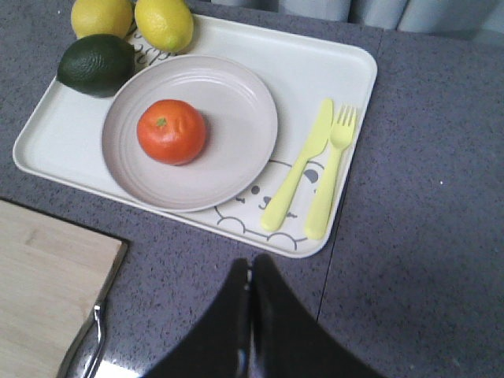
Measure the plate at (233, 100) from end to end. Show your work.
Physical span ~ 19.5 cm
Edge pixels: (102, 133), (276, 133)
Apparent span = 276 - 102 = 174 px
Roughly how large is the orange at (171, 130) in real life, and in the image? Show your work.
Physical span ~ 7.1 cm
Edge pixels: (138, 123), (205, 139)
Apparent span = sqrt((205 - 138)**2 + (139 - 123)**2) = 69 px
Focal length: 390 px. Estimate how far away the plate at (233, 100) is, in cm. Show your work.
Depth = focal length * physical span / apparent span = 390 * 19.5 / 174 = 43.7 cm
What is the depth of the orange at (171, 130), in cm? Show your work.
Depth = focal length * physical span / apparent span = 390 * 7.1 / 69 = 40.1 cm
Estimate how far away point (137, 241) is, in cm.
41.3
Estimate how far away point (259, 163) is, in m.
0.427
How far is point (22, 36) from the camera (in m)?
0.540
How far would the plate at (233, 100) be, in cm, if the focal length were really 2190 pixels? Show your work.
Depth = focal length * physical span / apparent span = 2190 * 19.5 / 174 = 245.4 cm
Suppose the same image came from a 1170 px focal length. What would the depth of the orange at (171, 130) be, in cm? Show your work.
Depth = focal length * physical span / apparent span = 1170 * 7.1 / 69 = 120.4 cm
